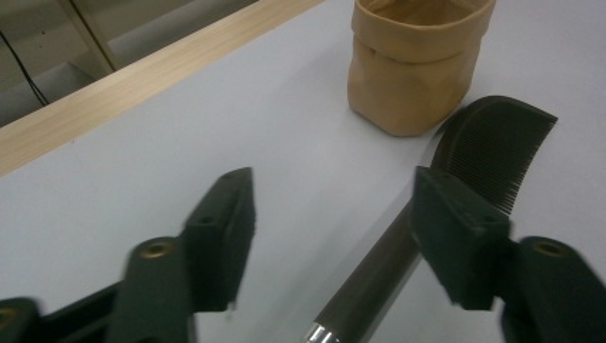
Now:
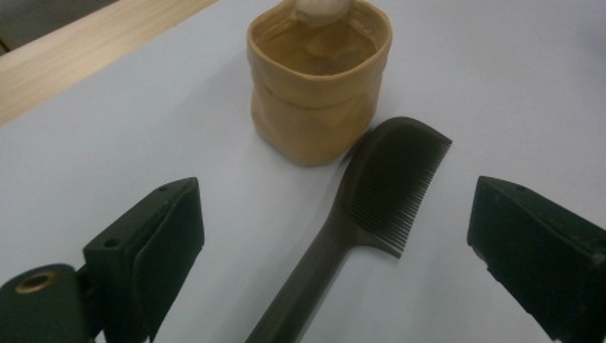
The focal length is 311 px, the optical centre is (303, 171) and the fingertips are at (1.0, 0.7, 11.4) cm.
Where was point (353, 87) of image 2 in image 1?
[458, 42]
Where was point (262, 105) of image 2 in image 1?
[362, 70]
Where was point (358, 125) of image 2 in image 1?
[455, 92]
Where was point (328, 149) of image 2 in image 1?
[424, 114]
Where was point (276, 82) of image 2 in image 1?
[381, 38]
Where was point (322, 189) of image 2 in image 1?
[415, 159]
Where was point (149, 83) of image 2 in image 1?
[251, 73]
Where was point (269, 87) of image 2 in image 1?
[372, 47]
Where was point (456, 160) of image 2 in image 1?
[564, 136]
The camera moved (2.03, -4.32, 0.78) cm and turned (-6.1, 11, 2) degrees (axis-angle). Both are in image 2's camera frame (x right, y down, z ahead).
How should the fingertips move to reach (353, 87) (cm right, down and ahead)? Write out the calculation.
Match in image 1: (458, 42)
Lens distortion: small
With the camera's turn undone = (458, 42) rotated by (6.1, -11, -2) degrees = (390, 8)
Parallax in y = 8 − 87 = -79 px
Pixels from centre = 8 − 171 = -163 px
Depth = (focal length × move down − pixels from centre × move ahead) ÷ parallax = (311 × (-4.32) − (-163) × 0.78) ÷ (-79) = (-1343.52 − (-127.14)) ÷ (-79) = -1216.38 ÷ (-79) = 15.4 cm
Right of the camera = (x − centre x) × depth ÷ focal length = (353 − 303) × 15.4 ÷ 311 = 2.5 cm
Down from the camera = (y − centre y) × depth ÷ focal length = (87 − 171) × 15.4 ÷ 311 = -4.2 cm
From the fingertips = (right, down, depth) − fingertips = (2.5, -4.2, 15.4) − (1.0, 0.7, 11.4) = (1.5, -4.9, 4.0) cm
Between the fingers? no
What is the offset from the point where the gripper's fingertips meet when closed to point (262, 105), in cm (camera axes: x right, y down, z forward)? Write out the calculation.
Match in image 1: (362, 70)
Lens distortion: small
With the camera's turn undone = (362, 70) rotated by (6.1, -11, -2) degrees = (299, 33)
Parallax in y = 33 − 105 = -72 px
Pixels from centre = 33 − 171 = -138 px
Depth = (focal length × move down − pixels from centre × move ahead) ÷ parallax = (311 × (-4.32) − (-138) × 0.78) ÷ (-72) = (-1343.52 − (-107.64)) ÷ (-72) = -1235.88 ÷ (-72) = 17.2 cm
Right of the camera = (x − centre x) × depth ÷ focal length = (262 − 303) × 17.2 ÷ 311 = -2.3 cm
Down from the camera = (y − centre y) × depth ÷ focal length = (105 − 171) × 17.2 ÷ 311 = -3.7 cm
From the fingertips = (right, down, depth) − fingertips = (-2.3, -3.7, 17.2) − (1.0, 0.7, 11.4) = (-3.3, -4.4, 5.8) cm
Between the fingers? no
